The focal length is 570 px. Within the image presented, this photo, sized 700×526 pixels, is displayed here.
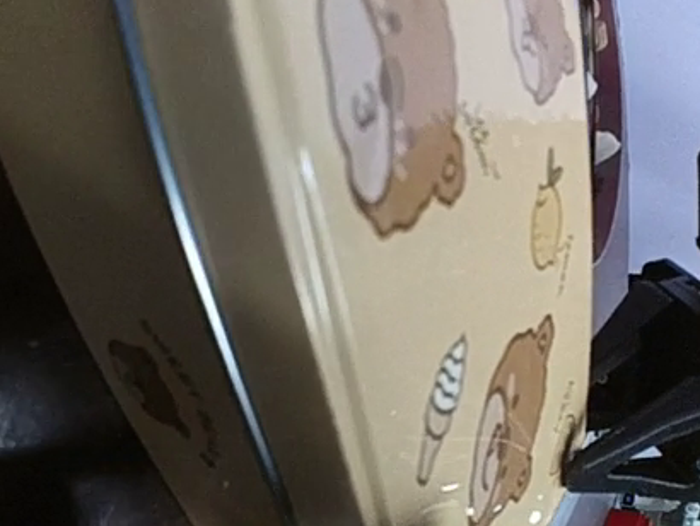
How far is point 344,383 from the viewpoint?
69 millimetres

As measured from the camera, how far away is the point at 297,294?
0.062 m

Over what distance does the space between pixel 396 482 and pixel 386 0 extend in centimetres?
6.7

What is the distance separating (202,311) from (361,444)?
2.7 cm

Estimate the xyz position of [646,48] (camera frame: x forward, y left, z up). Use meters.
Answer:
(0.691, -0.413, 0.298)

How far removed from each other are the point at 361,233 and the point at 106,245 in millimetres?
36

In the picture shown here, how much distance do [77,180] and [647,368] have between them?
0.221m

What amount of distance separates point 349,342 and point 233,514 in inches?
2.10

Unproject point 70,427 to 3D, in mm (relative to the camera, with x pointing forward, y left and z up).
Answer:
(94, 51, -30)

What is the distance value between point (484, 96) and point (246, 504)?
0.262 feet

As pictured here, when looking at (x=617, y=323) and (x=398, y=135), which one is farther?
(x=617, y=323)

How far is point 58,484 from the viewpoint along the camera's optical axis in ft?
0.299

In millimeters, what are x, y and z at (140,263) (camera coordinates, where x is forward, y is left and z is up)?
(72, 27, 0)

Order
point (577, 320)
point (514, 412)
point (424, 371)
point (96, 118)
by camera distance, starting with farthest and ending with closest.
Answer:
1. point (577, 320)
2. point (514, 412)
3. point (424, 371)
4. point (96, 118)

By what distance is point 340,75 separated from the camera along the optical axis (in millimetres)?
62

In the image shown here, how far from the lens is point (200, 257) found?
6.6 cm

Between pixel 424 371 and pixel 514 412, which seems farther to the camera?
pixel 514 412

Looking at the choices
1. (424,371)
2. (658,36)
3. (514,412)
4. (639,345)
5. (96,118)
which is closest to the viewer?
(96,118)

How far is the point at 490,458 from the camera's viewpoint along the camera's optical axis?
112 millimetres

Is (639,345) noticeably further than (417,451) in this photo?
Yes

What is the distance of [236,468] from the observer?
0.286ft

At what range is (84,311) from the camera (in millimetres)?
90

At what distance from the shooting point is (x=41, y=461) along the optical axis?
0.290ft
